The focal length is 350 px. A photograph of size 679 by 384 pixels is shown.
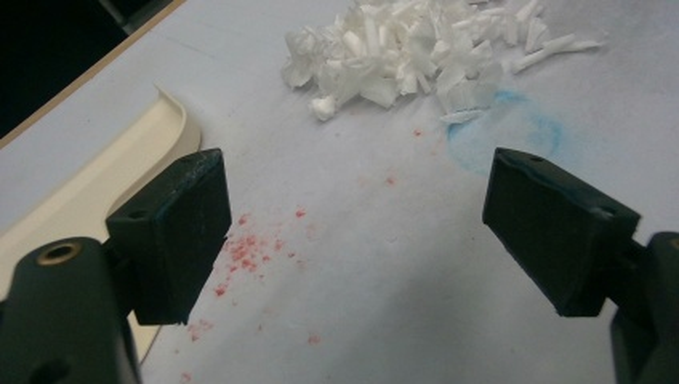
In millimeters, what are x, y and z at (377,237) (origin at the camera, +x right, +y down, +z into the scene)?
(16, 19, 146)

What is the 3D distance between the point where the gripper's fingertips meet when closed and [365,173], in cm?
5.9

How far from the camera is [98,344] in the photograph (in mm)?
48

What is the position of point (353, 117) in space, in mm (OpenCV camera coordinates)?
(7, -41, 191)

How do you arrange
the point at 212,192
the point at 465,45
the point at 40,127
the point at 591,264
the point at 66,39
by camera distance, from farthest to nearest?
the point at 66,39, the point at 40,127, the point at 465,45, the point at 212,192, the point at 591,264

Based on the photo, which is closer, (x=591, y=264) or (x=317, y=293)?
(x=591, y=264)

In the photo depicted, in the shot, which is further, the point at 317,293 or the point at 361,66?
the point at 361,66

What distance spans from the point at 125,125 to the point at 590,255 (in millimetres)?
312

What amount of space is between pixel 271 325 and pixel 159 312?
73 millimetres

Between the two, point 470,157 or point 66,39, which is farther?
point 66,39

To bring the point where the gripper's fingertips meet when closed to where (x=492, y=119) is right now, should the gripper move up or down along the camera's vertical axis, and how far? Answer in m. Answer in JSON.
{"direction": "up", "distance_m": 0.029}

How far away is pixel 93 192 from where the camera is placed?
23.7 centimetres

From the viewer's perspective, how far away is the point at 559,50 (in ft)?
0.544

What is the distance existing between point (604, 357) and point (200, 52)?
330 mm

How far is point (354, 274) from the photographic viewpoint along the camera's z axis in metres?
0.141

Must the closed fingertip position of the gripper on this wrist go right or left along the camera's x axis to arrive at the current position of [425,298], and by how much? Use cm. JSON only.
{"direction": "right", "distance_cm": 2.6}

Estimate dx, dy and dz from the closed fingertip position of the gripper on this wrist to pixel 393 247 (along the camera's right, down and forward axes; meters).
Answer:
(0.017, 0.027, 0.034)

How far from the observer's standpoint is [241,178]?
195mm

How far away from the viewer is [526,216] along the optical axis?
8.8 centimetres

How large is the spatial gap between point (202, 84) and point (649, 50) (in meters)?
0.271

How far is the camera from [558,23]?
0.176 m

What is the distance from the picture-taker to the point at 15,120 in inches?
56.10

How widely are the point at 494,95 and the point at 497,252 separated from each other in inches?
3.15

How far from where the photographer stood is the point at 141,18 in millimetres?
1432

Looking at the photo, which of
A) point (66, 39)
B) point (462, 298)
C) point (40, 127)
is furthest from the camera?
point (66, 39)

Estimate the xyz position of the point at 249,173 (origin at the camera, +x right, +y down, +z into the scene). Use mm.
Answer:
(-51, -11, 195)

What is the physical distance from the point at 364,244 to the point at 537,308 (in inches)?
2.59
